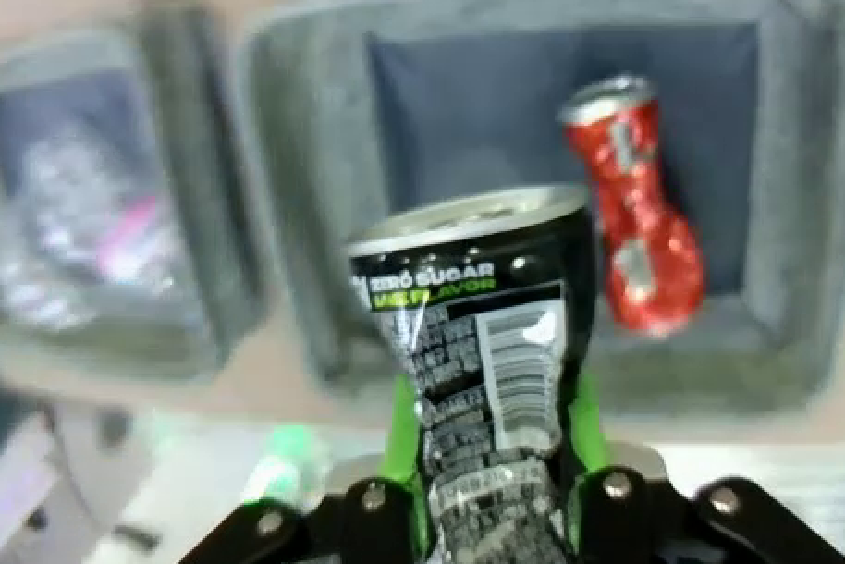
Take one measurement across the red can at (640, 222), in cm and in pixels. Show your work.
True size ≈ 13.3 cm
Edges: (603, 82), (669, 332)
Apparent size = √((669 - 603)² + (332 - 82)²) = 259 px
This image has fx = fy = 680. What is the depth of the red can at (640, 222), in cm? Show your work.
Depth = focal length · true size / apparent size = 680 · 13.3 / 259 = 34.9 cm
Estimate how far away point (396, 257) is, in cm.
11.8
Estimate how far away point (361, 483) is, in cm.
10.6
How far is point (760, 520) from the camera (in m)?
0.092
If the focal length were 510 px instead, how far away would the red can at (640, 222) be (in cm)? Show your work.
Depth = focal length · true size / apparent size = 510 · 13.3 / 259 = 26.2 cm
